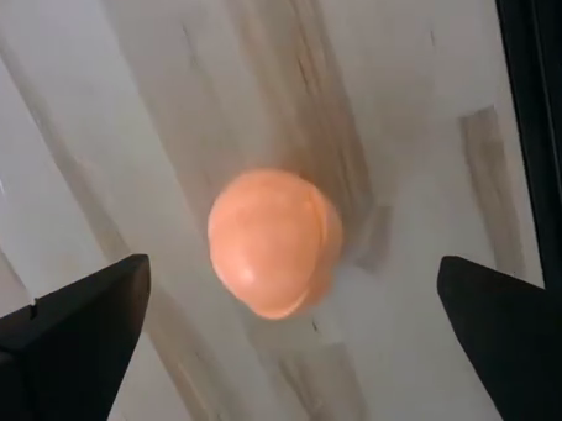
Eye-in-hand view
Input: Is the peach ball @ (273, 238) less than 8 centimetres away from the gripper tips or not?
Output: yes
